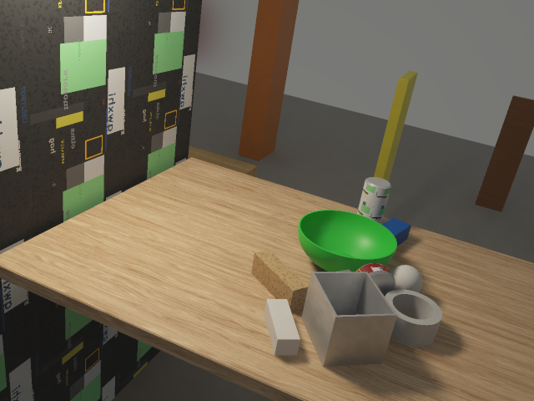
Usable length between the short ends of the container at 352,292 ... 115 millimetres
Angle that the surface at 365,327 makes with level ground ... 90°
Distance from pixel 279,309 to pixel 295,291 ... 53 millimetres
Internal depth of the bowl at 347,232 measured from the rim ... 76 millimetres
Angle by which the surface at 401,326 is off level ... 90°
